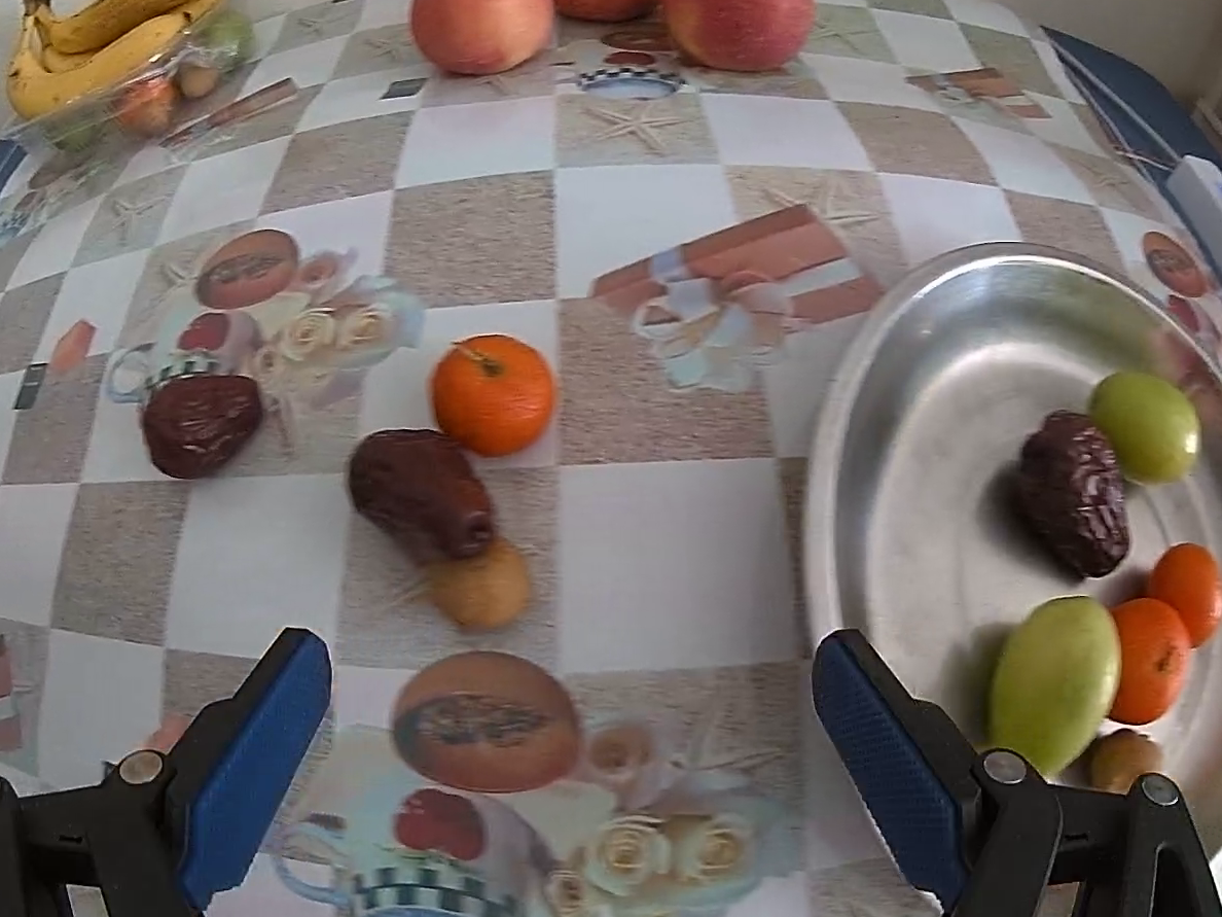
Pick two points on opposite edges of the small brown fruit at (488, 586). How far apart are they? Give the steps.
Physical span: about 2.6 cm
Edges: (437, 607), (529, 570)
Apparent span = sqrt((529 - 437)^2 + (607 - 570)^2) = 99 px
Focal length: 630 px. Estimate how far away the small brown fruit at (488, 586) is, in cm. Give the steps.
Distance from the camera = focal length * physical span / apparent span = 630 * 2.6 / 99 = 16.5 cm
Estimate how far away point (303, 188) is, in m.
0.245
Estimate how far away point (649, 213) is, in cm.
21.8
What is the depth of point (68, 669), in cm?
17.0
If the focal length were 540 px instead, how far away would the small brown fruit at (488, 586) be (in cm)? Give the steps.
Distance from the camera = focal length * physical span / apparent span = 540 * 2.6 / 99 = 14.2 cm
